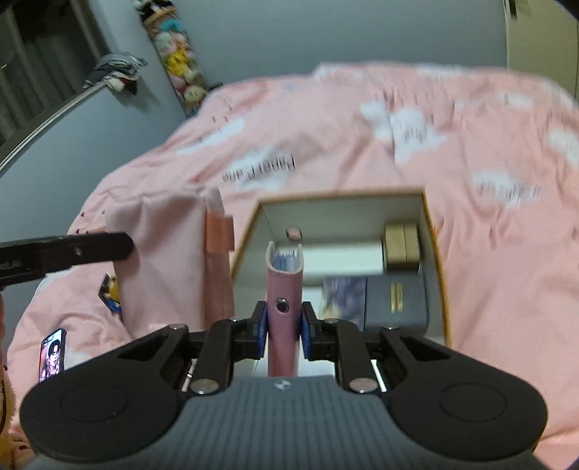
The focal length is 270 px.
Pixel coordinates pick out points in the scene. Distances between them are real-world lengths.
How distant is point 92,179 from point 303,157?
1.440 m

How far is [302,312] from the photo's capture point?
0.121 metres

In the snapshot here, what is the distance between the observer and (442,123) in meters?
0.531

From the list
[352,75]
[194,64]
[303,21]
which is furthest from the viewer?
[194,64]

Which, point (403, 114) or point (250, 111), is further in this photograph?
point (250, 111)

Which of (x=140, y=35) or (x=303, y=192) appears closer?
(x=303, y=192)

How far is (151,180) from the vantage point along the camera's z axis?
0.638m

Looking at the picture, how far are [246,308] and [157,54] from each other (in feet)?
7.409

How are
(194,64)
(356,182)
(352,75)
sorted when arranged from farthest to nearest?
(194,64)
(352,75)
(356,182)

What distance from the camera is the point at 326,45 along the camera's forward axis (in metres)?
1.503

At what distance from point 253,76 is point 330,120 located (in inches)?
66.74

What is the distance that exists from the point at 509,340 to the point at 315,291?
26.0 cm

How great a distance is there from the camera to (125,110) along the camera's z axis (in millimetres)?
1466

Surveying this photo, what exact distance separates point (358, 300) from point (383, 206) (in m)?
0.121

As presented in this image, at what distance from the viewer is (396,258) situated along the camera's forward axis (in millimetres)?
308

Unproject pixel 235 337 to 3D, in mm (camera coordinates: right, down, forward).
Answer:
(-18, 34, 93)

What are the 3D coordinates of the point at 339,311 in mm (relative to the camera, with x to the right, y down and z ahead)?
(68, 83, 324)

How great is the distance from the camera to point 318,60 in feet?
5.282

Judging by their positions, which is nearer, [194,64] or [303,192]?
[303,192]

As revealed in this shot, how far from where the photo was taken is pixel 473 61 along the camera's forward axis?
120.1 centimetres

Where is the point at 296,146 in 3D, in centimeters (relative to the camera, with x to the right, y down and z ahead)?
(2.5, -19.7, 52.8)

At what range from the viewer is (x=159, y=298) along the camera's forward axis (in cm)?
15.3

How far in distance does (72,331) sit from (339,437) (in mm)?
447
